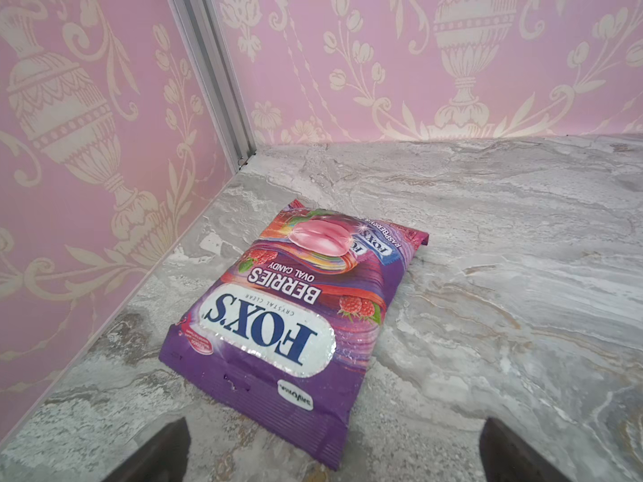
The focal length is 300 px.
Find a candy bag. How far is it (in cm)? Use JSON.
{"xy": [272, 341], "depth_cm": 17.3}
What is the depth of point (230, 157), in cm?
47.6
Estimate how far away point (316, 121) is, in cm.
44.5
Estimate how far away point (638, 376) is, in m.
0.158
